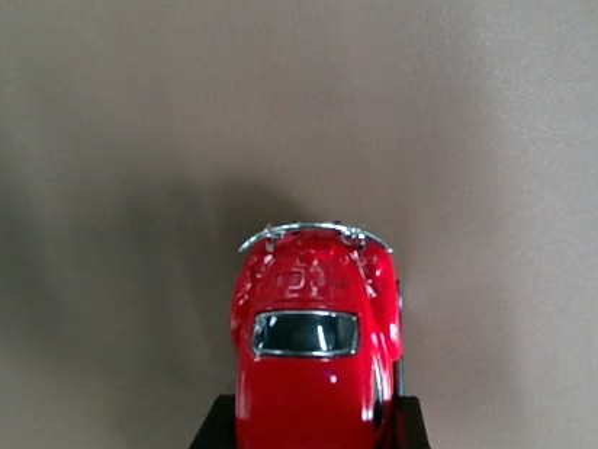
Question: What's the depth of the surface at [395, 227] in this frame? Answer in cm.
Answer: Somewhere near 15.2 centimetres.

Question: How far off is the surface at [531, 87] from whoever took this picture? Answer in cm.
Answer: It's roughly 13.8 centimetres from the lens.

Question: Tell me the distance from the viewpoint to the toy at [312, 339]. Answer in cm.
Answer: Around 12.9 centimetres.

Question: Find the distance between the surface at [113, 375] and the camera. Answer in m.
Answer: Approximately 0.179 metres.

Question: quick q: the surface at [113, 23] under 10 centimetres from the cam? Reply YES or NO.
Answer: NO

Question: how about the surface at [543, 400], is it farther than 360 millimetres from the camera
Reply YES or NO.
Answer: NO

